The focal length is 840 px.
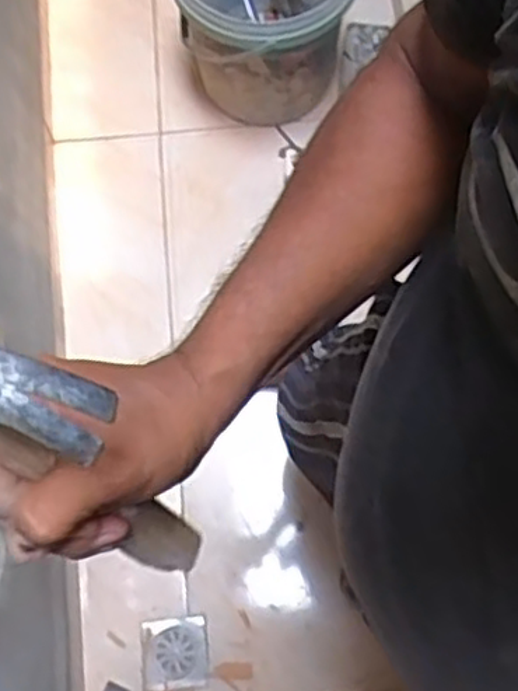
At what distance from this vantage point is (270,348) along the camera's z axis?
1.395ft

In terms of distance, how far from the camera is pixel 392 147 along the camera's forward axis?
0.439m

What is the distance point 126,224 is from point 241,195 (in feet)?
0.730

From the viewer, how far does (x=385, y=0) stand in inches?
65.33

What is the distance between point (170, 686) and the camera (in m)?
1.375

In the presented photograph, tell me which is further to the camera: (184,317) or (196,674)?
(184,317)

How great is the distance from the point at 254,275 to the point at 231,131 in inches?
48.63

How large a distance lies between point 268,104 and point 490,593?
128.9cm

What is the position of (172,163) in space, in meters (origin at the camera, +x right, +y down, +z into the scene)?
(-0.164, -0.346, 1.565)

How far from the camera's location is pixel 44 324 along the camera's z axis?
49.69 inches

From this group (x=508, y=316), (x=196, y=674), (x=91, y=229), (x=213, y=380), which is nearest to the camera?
(x=508, y=316)

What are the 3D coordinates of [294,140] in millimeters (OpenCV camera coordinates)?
(67, -382, 1532)

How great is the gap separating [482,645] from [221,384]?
15.8 cm

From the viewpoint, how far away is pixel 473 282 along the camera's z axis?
329mm

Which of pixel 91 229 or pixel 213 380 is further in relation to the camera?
pixel 91 229

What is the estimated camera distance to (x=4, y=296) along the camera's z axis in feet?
3.774

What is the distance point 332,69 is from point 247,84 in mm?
232

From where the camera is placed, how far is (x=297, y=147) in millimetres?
1510

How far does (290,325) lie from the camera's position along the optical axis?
0.430 m

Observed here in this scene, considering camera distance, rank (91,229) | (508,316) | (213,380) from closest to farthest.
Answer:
(508,316) → (213,380) → (91,229)

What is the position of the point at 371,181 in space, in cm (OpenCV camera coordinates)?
(6.0, -8.7, 43.9)

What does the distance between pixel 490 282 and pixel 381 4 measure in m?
1.494

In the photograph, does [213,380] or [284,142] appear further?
[284,142]
